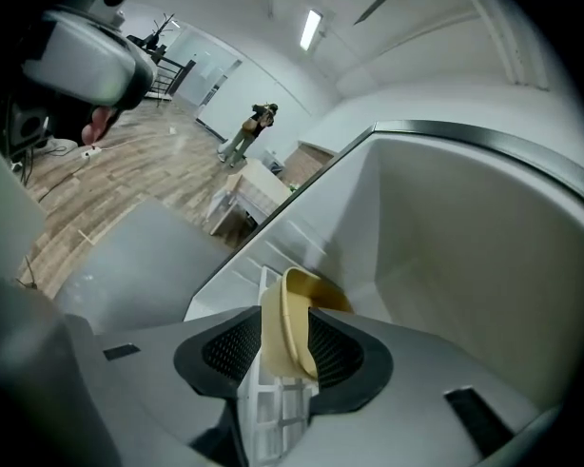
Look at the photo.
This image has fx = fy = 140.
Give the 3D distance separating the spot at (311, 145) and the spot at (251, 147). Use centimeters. 195.9 centimeters
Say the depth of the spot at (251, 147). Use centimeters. 337.7 centimeters
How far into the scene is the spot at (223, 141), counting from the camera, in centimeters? 320.4 centimeters
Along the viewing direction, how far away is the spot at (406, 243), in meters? 0.139 meters
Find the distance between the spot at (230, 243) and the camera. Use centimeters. 153.6 centimeters
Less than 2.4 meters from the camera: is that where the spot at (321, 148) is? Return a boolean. true
